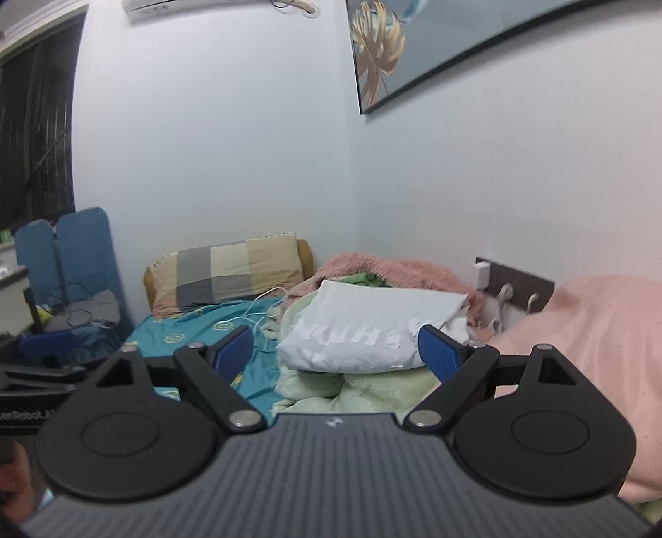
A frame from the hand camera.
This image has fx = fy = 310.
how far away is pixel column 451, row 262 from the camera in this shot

86.3 cm

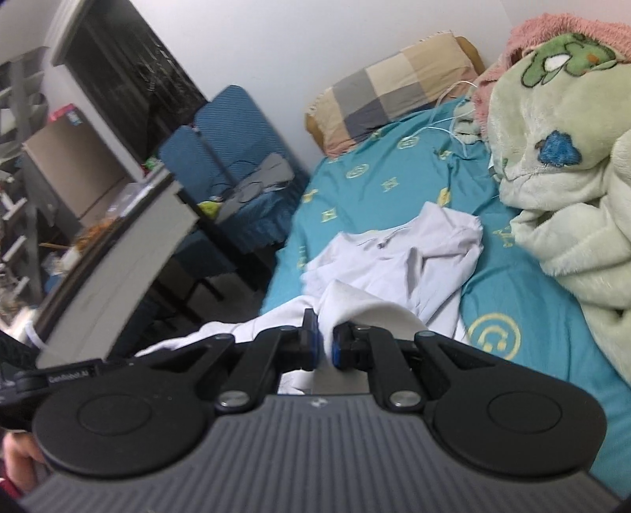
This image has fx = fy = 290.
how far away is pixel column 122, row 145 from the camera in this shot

178.8 cm

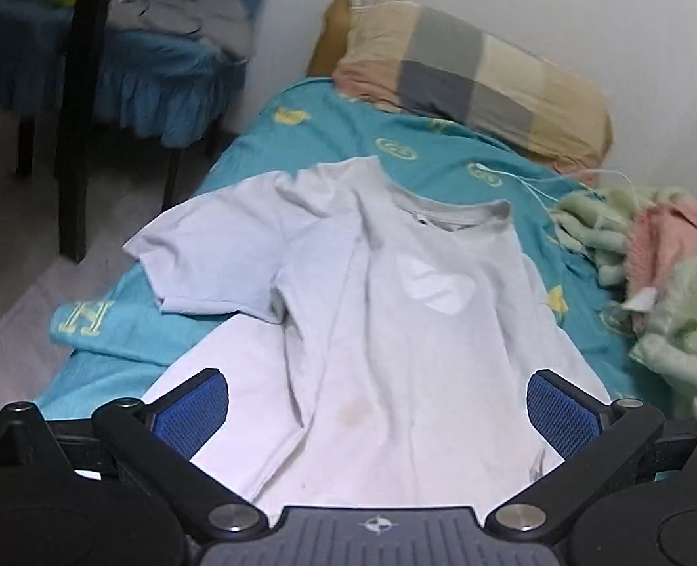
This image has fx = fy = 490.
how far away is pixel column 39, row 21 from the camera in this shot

77.7 cm

